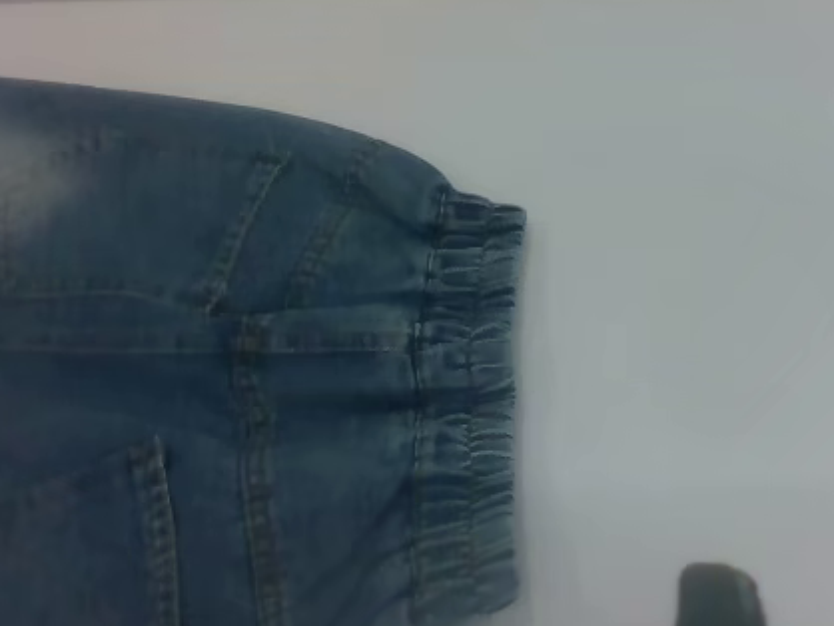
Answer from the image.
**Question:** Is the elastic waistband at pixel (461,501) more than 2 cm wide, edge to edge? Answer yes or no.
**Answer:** yes

